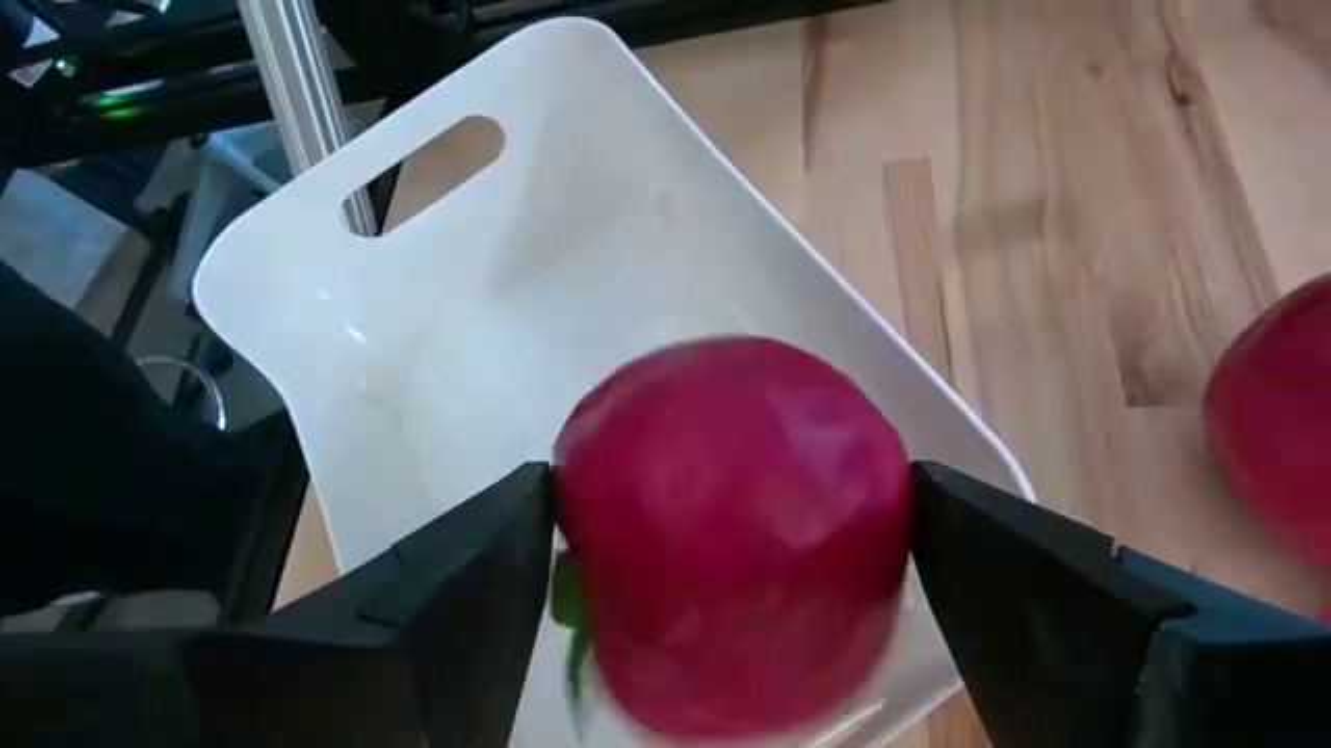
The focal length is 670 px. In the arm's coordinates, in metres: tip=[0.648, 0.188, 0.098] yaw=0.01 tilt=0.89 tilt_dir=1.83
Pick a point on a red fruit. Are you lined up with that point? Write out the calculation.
Red fruit: pixel (726, 530)
Going straight down, the gripper lands at: (744, 488)
Gap right in the image ≈ 0.002 m
Gap up in the image ≈ -0.012 m
Image right, in the arm's axes = (cos(yaw), sin(yaw)) = (cos(0.01), sin(0.01)) = (1.000, 0.010)
Image up, in the arm's axes = (-sin(yaw), cos(yaw)) = (-0.010, 1.000)
Move = gap right × image right + gap up × image up = 0.002 × (1.000, 0.010) + (-0.012) × (-0.010, 1.000) = (0.002, -0.012) m
Target = tip + move = (0.648, 0.188) + (0.002, -0.012) = (0.650, 0.176) m
Length of the move = √(0.002² + (-0.012)²) = 0.012 m
Lined up (within 0.02 m)? 0.012 < 0.02, so yes
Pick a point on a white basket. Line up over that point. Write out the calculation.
White basket: pixel (520, 271)
Going straight down, the gripper lands at: (744, 488)
Gap right in the image ≈ -0.090 m
Gap up in the image ≈ 0.111 m
Image right, in the arm's axes = (cos(yaw), sin(yaw)) = (cos(0.01), sin(0.01)) = (1.000, 0.010)
Image up, in the arm's axes = (-sin(yaw), cos(yaw)) = (-0.010, 1.000)
Move = gap right × image right + gap up × image up = -0.090 × (1.000, 0.010) + 0.111 × (-0.010, 1.000) = (-0.091, 0.110) m
Target = tip + move = (0.648, 0.188) + (-0.091, 0.110) = (0.557, 0.298) m
Length of the move = √((-0.091)² + 0.110²) = 0.143 m
Lined up to begin with (within 0.02 m)? 0.143 ≥ 0.02, so no
